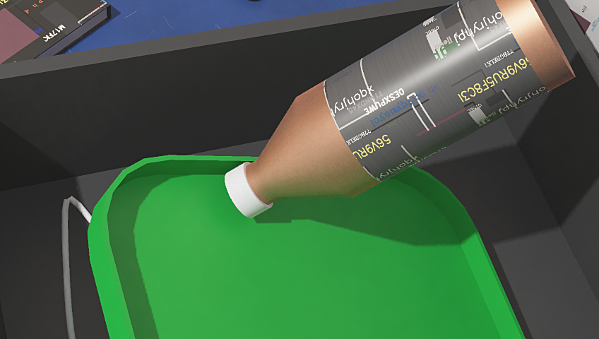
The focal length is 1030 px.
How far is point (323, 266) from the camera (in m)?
0.610
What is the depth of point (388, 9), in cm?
65.5
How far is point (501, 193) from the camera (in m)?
0.731
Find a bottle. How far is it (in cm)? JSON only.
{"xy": [405, 103], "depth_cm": 53.0}
